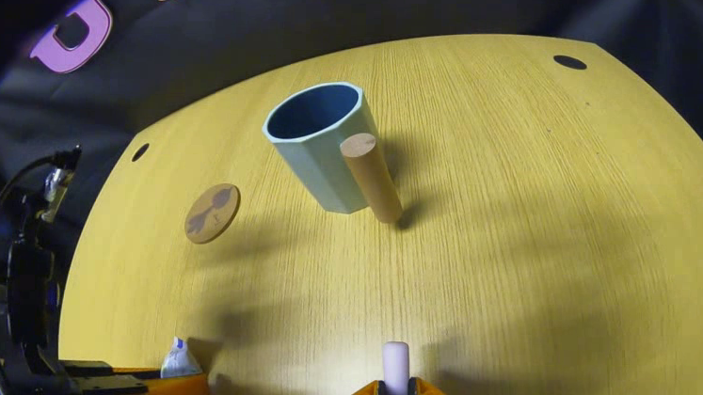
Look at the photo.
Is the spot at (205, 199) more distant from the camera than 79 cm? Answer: no
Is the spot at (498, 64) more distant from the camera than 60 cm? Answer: no
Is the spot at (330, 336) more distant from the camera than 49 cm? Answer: no
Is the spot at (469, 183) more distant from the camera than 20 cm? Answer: yes
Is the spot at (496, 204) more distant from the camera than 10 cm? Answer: yes
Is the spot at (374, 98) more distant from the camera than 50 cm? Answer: no
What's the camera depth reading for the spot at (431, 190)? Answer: 25.1 cm
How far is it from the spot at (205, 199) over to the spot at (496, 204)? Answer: 31.7 cm
